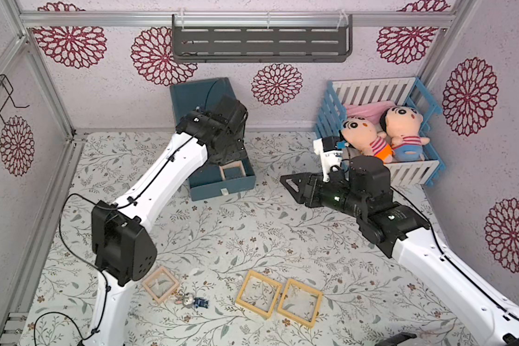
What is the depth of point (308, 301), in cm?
86.4
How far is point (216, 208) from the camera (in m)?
1.035
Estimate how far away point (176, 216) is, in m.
1.017
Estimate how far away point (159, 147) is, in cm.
120.0
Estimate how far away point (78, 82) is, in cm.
112.5
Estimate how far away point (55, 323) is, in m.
0.831
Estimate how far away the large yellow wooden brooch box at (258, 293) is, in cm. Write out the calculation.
Edges: (240, 285), (276, 301)
True span ≈ 9.7 cm
Span in pixels = √((276 - 240)² + (301 - 285)²) = 39 px
Focal length ≈ 350 px
Depth = focal length × true span / span in pixels = 350 × 9.7 / 39 = 87.1 cm
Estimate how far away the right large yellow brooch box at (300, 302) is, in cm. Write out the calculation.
Edges: (281, 294), (318, 310)
True span ≈ 9.5 cm
Span in pixels = √((318 - 281)² + (310 - 294)²) = 40 px
Depth = focal length × true span / span in pixels = 350 × 9.5 / 40 = 83.1 cm
